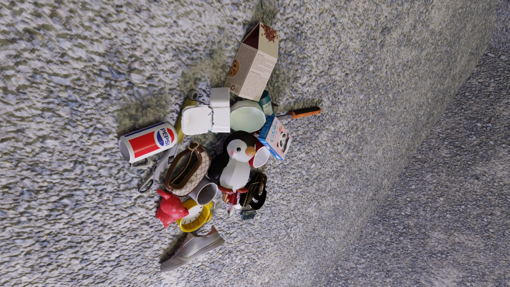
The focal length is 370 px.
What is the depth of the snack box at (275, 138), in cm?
119.1
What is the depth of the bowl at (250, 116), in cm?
112.7
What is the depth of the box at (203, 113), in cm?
99.7
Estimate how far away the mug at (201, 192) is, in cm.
116.7
